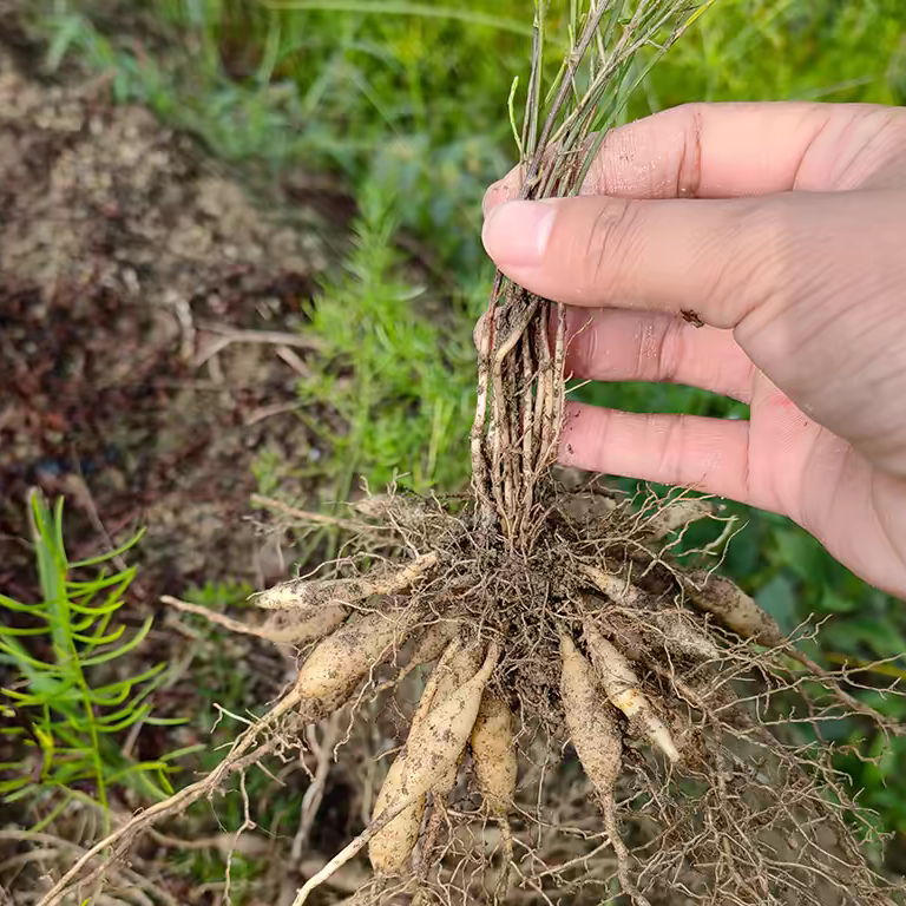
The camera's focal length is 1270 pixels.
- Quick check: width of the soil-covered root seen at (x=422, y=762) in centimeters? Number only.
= 1.0
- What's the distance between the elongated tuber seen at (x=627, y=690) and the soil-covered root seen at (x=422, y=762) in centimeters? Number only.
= 4.8
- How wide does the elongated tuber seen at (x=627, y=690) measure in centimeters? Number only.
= 0.8
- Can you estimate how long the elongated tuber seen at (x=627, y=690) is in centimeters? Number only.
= 3.6
